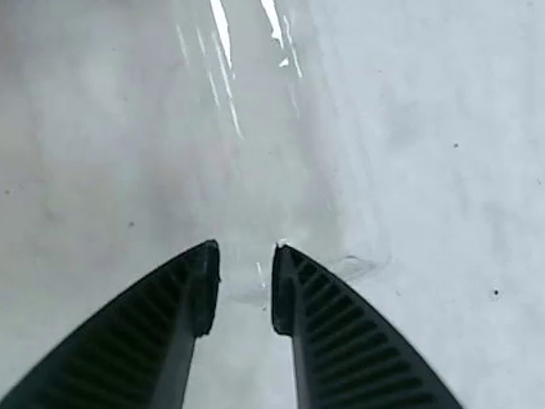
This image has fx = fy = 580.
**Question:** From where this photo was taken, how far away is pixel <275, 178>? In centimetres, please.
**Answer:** It's roughly 18.2 centimeters from the lens.

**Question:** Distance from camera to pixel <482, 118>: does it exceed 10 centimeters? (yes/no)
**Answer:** yes

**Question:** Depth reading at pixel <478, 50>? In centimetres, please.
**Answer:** Around 18.4 centimeters.

